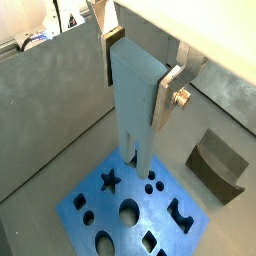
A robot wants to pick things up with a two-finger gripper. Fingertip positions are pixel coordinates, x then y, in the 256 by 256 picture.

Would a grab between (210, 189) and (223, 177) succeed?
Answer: Yes

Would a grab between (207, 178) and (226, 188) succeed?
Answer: No

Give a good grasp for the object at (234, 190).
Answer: [[190, 170], [213, 166]]

